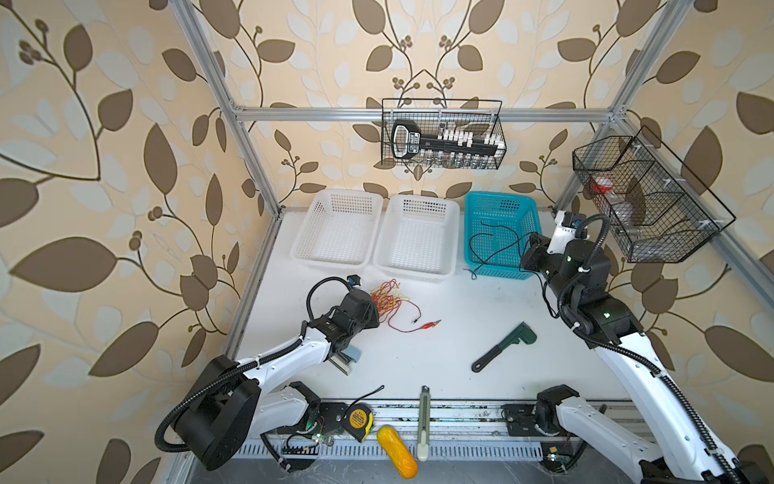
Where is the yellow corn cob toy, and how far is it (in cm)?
(396, 449), 68.1 cm
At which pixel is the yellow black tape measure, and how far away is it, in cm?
(358, 419), 72.4 cm
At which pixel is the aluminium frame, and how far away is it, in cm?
(645, 147), 79.1 cm
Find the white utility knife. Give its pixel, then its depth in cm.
(424, 397), 77.9 cm
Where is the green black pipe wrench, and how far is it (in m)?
(523, 331), 0.884 m
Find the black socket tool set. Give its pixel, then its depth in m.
(408, 141), 0.855 m
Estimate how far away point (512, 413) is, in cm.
76.1
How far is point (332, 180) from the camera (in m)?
1.156
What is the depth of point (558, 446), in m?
0.723
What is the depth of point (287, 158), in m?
1.080
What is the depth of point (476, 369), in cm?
82.4
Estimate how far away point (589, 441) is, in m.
0.566
